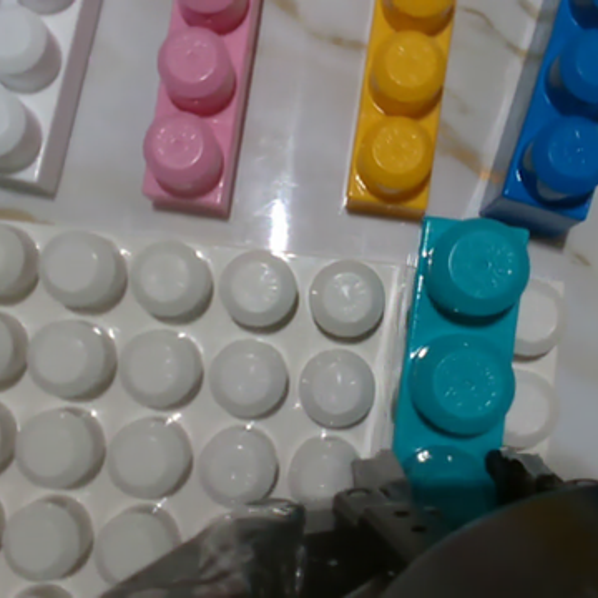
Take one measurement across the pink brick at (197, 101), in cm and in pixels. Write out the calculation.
Physical size ≈ 3.3 cm
Opposite edges: (159, 96), (244, 109)
Apparent size = √((244 - 159)² + (109 - 96)²) = 86 px
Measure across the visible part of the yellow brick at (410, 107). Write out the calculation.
Physical size ≈ 3.0 cm
Opposite edges: (361, 100), (439, 111)
Apparent size = √((439 - 361)² + (111 - 100)²) = 79 px
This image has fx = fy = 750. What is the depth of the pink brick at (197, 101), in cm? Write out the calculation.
Depth = focal length · physical size / apparent size = 750 · 3.3 / 86 = 28.8 cm
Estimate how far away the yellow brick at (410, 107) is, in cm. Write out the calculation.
Depth = focal length · physical size / apparent size = 750 · 3.0 / 79 = 28.5 cm
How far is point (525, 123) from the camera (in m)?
0.27
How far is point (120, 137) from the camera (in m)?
0.31
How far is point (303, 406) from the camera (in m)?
0.27
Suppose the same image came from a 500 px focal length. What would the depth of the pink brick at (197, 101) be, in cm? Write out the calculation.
Depth = focal length · physical size / apparent size = 500 · 3.3 / 86 = 19.2 cm
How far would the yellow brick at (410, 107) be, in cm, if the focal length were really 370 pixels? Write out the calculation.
Depth = focal length · physical size / apparent size = 370 · 3.0 / 79 = 14.1 cm
